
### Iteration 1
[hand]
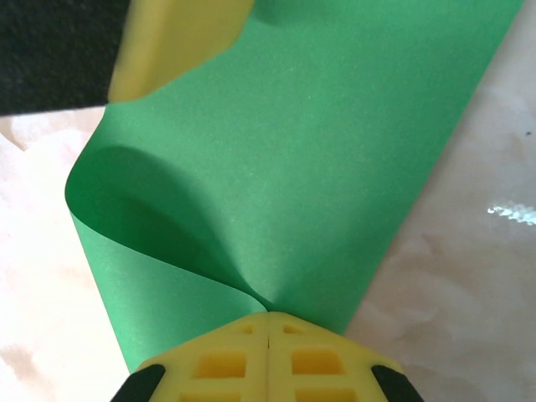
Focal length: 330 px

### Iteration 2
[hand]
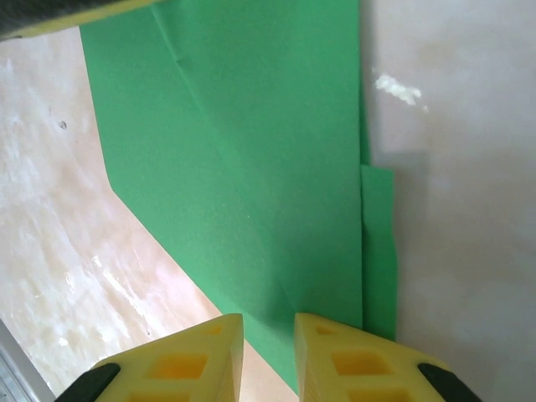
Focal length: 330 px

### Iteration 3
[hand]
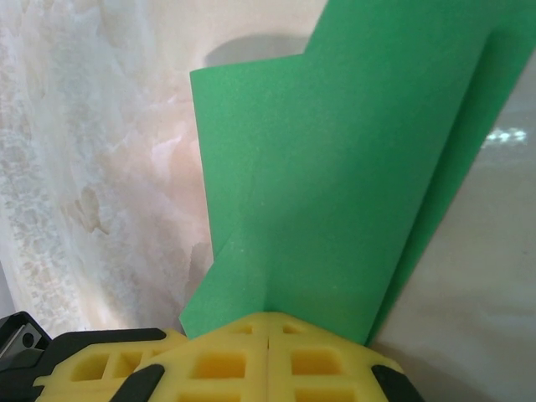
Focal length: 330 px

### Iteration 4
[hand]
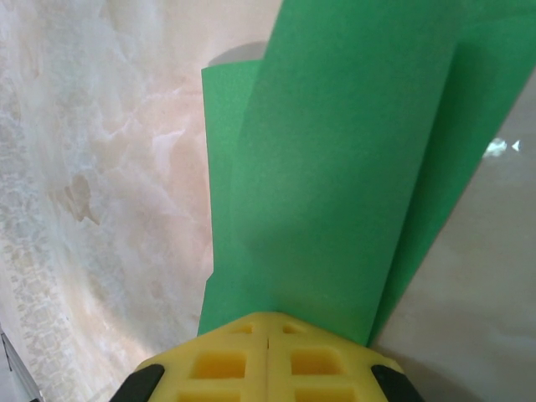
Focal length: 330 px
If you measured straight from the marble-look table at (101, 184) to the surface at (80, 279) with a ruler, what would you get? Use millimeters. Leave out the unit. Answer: 87
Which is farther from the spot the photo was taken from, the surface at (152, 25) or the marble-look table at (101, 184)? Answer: marble-look table at (101, 184)
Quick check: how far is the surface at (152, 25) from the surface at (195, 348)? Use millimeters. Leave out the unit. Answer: 98
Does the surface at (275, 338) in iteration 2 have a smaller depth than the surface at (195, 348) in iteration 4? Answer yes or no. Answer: no
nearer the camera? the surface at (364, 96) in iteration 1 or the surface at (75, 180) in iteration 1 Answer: surface at (364, 96) in iteration 1
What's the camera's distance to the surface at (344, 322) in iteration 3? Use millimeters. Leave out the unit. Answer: 77
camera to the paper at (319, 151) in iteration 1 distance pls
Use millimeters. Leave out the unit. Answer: 81
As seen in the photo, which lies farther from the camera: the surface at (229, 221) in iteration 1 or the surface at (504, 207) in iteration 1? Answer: surface at (229, 221) in iteration 1
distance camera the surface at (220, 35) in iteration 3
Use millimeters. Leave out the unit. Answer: 87
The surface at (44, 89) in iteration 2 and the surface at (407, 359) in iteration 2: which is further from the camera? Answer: surface at (44, 89) in iteration 2
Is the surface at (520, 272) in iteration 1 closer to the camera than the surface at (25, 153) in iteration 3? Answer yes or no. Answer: yes
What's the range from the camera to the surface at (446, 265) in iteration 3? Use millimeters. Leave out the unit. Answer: 62
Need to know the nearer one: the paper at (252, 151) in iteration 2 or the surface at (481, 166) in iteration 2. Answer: surface at (481, 166) in iteration 2
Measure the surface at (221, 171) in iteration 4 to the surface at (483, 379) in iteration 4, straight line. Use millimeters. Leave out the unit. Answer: 76
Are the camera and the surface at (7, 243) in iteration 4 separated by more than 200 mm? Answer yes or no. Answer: yes
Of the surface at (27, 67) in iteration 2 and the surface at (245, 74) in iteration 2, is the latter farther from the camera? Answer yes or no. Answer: no
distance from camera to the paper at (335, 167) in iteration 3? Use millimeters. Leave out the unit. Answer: 68
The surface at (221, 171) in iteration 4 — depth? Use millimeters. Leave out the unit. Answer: 94
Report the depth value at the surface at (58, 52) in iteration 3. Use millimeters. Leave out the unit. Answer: 164
